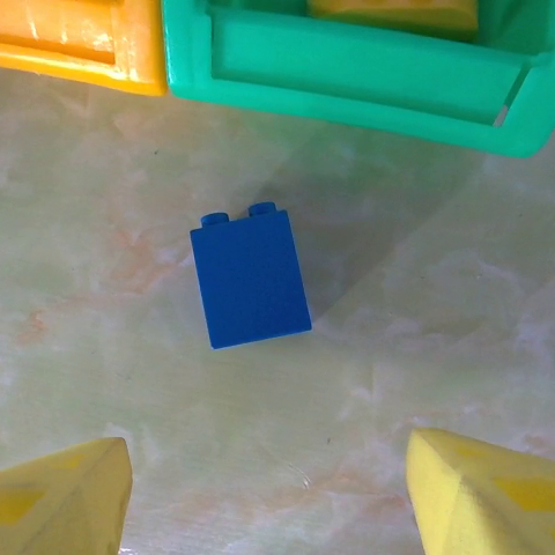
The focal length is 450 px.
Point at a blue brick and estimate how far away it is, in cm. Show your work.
Position in the image: (251, 288)
Opposite edges: (237, 219), (262, 339)
Size in the image = √((262 − 237)² + (339 − 219)²) = 123 px
Physical size ≈ 3.8 cm
Depth = focal length × physical size ÷ size in the image = 450 × 3.8 ÷ 123 = 13.9 cm
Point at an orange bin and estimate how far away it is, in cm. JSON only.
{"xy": [105, 43], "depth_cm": 14.3}
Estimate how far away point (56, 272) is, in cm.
17.9
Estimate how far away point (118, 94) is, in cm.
18.3
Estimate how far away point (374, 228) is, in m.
0.169
